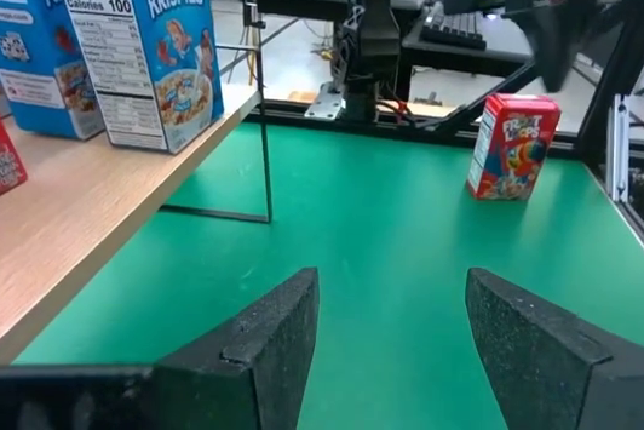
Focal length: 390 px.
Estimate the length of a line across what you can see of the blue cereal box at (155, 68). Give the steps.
True size ≈ 7.5 cm
Edge pixels: (91, 76), (216, 61)
Apparent size = sqrt((216 - 91)^2 + (76 - 61)^2) = 126 px
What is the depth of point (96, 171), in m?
0.21
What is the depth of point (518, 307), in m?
0.08
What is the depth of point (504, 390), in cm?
8.4
